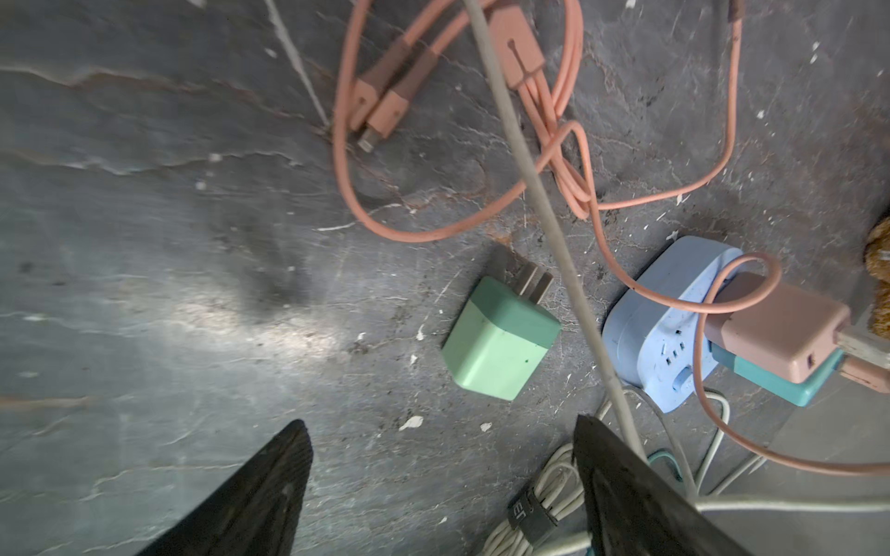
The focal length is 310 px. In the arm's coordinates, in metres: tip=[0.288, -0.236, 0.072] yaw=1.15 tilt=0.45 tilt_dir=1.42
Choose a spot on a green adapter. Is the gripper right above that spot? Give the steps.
Green adapter: pixel (505, 332)
Spot straight below the gripper: (390, 338)
Offset right in the picture ≈ 0.044 m
Offset up in the picture ≈ 0.008 m
Picture right, in the arm's axes = (cos(yaw), sin(yaw)) = (cos(1.15), sin(1.15)) = (0.408, 0.913)
Picture up, in the arm's axes = (-sin(yaw), cos(yaw)) = (-0.913, 0.408)
Move = offset right × picture right + offset up × picture up = 0.044 × (0.408, 0.913) + 0.008 × (-0.913, 0.408) = (0.011, 0.043) m
Target = tip + move = (0.288, -0.236) + (0.011, 0.043) = (0.299, -0.193) m
Distance to move = √(0.011² + 0.043²) = 0.044 m
Lined up (within 0.02 m)? 0.044 ≥ 0.02, so no
